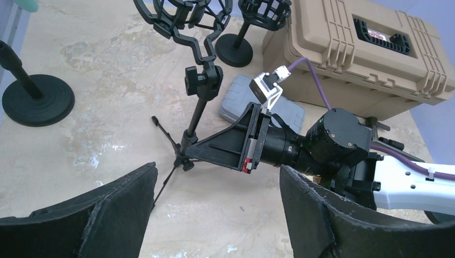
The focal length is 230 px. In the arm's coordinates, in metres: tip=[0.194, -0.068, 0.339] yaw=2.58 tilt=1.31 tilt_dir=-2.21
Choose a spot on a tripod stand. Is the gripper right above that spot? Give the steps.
Tripod stand: pixel (203, 83)
Going straight down, the gripper lands at: (176, 219)
Gap right in the image ≈ -0.010 m (measured parallel to the ground, though from here the point appears right of the landing spot)
Gap up in the image ≈ 0.087 m
Image right, in the arm's axes = (cos(yaw), sin(yaw)) = (cos(2.58), sin(2.58)) = (-0.846, 0.533)
Image up, in the arm's axes = (-sin(yaw), cos(yaw)) = (-0.533, -0.846)
Move = gap right × image right + gap up × image up = -0.010 × (-0.846, 0.533) + 0.087 × (-0.533, -0.846) = (-0.038, -0.079) m
Target = tip + move = (0.194, -0.068) + (-0.038, -0.079) = (0.156, -0.147) m
Length of the move = √((-0.038)² + (-0.079)²) = 0.088 m
Lined up (within 0.02 m)? 0.088 ≥ 0.02, so no
